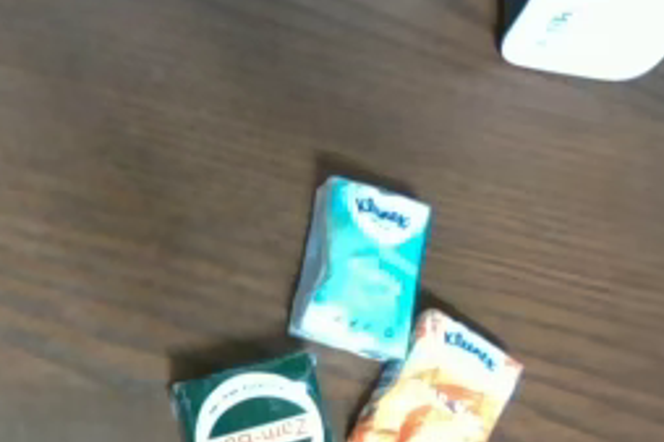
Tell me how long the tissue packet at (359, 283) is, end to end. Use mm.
approximately 76 millimeters
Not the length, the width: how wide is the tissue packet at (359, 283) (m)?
approximately 0.052 meters
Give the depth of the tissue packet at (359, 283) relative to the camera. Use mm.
approximately 375 millimeters
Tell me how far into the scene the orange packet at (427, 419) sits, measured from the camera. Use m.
approximately 0.373 meters
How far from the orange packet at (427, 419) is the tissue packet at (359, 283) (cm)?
approximately 6.7 centimeters
